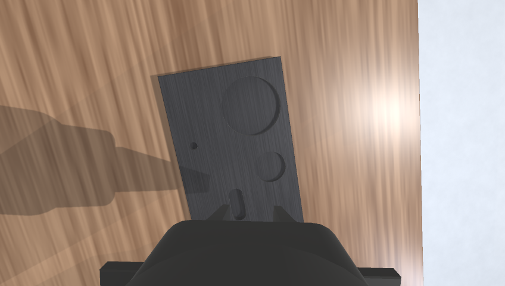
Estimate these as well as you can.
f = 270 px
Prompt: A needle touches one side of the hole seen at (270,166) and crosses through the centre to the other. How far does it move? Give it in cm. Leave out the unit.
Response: 2.6

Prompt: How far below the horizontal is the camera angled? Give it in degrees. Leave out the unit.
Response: 77

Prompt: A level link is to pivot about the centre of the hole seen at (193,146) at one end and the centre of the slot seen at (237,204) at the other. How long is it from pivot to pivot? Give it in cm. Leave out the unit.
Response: 6.0

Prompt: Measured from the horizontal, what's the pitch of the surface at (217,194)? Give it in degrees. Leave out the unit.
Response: 0

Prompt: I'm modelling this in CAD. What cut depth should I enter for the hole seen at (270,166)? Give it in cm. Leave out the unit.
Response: 0.4

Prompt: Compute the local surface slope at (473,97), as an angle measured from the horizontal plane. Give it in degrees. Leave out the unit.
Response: 0

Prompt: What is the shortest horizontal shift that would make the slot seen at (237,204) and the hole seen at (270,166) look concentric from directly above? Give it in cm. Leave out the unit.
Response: 4.1

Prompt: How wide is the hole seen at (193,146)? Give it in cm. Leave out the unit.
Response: 0.6

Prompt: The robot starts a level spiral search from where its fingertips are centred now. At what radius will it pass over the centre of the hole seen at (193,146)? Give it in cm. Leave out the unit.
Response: 5.1

